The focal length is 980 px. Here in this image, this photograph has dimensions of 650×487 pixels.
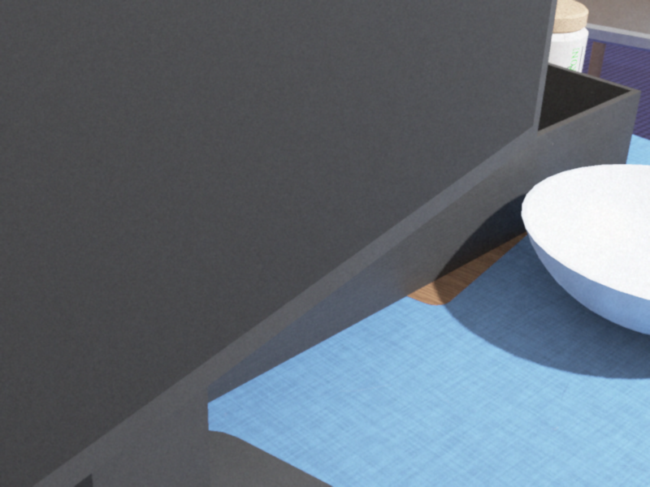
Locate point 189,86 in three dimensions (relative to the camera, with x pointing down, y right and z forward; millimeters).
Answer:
(-44, -37, 272)

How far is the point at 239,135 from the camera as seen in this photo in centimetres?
29.8

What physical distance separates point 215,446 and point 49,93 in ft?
0.916

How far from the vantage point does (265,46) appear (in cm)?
29.5

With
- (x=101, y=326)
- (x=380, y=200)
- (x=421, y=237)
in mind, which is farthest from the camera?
(x=421, y=237)

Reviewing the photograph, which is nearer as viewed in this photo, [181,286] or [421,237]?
[181,286]

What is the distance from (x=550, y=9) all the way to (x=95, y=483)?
313 millimetres

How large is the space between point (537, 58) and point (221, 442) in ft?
0.803

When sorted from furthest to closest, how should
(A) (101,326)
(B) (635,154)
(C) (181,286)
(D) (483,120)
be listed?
(B) (635,154) → (D) (483,120) → (C) (181,286) → (A) (101,326)

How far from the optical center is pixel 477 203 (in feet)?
2.088

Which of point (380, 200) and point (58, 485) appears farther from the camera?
point (380, 200)

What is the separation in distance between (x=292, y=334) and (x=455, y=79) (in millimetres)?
195

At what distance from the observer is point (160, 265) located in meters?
0.286

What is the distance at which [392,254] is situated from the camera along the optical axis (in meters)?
0.589

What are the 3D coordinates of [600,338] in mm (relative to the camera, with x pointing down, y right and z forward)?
(57, 165, 586)

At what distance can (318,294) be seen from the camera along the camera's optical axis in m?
0.372

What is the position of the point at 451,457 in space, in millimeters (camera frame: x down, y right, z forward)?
(107, 63, 489)

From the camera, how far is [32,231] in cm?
23.9

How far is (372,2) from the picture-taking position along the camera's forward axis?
1.110 ft

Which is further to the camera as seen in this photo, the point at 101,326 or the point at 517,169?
the point at 517,169

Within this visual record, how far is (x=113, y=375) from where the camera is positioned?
0.929ft

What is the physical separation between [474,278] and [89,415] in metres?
0.396

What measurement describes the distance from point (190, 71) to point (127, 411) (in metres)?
0.104
